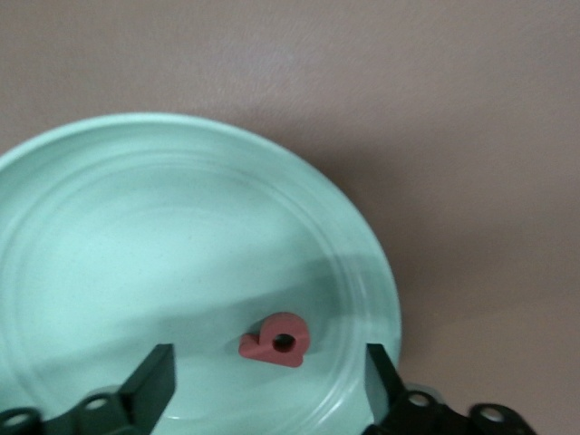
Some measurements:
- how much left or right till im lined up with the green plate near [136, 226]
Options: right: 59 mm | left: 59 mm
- left: 59 mm
